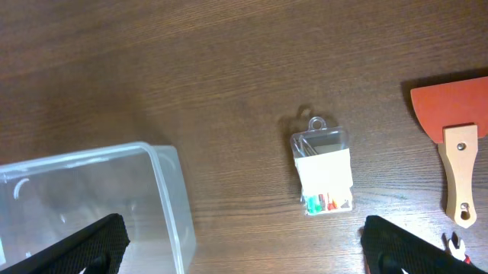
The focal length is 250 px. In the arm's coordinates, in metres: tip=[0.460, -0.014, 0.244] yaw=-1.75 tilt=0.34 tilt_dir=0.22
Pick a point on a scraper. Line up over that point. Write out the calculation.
Scraper: pixel (450, 103)
Going straight down, the gripper lands at: (267, 140)
Error right in the image ~ 0.217 m
Error up in the image ~ 0.049 m
Image right, in the arm's axes = (cos(yaw), sin(yaw)) = (cos(-1.75), sin(-1.75)) = (-0.178, -0.984)
Image up, in the arm's axes = (-sin(yaw), cos(yaw)) = (0.984, -0.178)
Move = error right * image right + error up * image up = 0.217 * (-0.178, -0.984) + 0.049 * (0.984, -0.178) = (0.010, -0.222) m
Goal = tip + move = (0.460, -0.014) + (0.010, -0.222) = (0.470, -0.236) m
Length of the move = sqrt(0.010**2 + (-0.222)**2) = 0.222 m
Lined up before moving (within 0.02 m)? 0.222 >= 0.02, so no
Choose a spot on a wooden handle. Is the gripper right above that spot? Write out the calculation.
Wooden handle: pixel (458, 149)
Going straight down, the gripper lands at: (267, 140)
Error right in the image ~ 0.231 m
Error up in the image ~ -0.005 m
Image right, in the arm's axes = (cos(yaw), sin(yaw)) = (cos(-1.75), sin(-1.75)) = (-0.178, -0.984)
Image up, in the arm's axes = (-sin(yaw), cos(yaw)) = (0.984, -0.178)
Move = error right * image right + error up * image up = 0.231 * (-0.178, -0.984) + (-0.005) * (0.984, -0.178) = (-0.046, -0.226) m
Goal = tip + move = (0.460, -0.014) + (-0.046, -0.226) = (0.414, -0.240) m
Length of the move = sqrt((-0.046)**2 + (-0.226)**2) = 0.231 m
Lined up (within 0.02 m)? 0.231 >= 0.02, so no
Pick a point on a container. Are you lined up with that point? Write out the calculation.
Container: pixel (65, 189)
Going straight down, the gripper lands at: (267, 140)
Error right in the image ~ -0.328 m
Error up in the image ~ -0.090 m
Image right, in the arm's axes = (cos(yaw), sin(yaw)) = (cos(-1.75), sin(-1.75)) = (-0.178, -0.984)
Image up, in the arm's axes = (-sin(yaw), cos(yaw)) = (0.984, -0.178)
Move = error right * image right + error up * image up = -0.328 * (-0.178, -0.984) + (-0.090) * (0.984, -0.178) = (-0.030, 0.339) m
Goal = tip + move = (0.460, -0.014) + (-0.030, 0.339) = (0.430, 0.325) m
Length of the move = sqrt((-0.030)**2 + 0.339**2) = 0.340 m
Lined up (within 0.02 m)? 0.340 >= 0.02, so no
